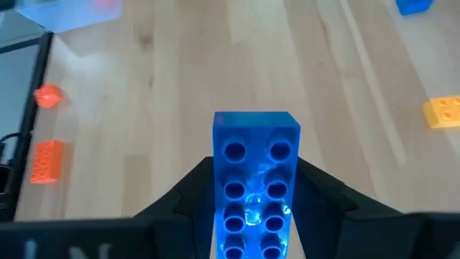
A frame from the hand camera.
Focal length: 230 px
Query: Is the robot's gripper left of the yellow-orange block seen at (441, 108) in this frame? Answer yes or no.
Result: Yes.
Query: Pretend the robot grabs the blue block seen at (256, 137) and brings it to the yellow-orange block seen at (441, 108). Does the gripper carry it left or right in the frame?
Result: Right.
Query: Destination is the blue block seen at (256, 137). Moving the yellow-orange block seen at (441, 108) there: closer to the camera or farther from the camera?
Result: Closer.
Query: which vertical way in the frame should the gripper move to stay clear of the blue block seen at (256, 137)?
Result: Down.
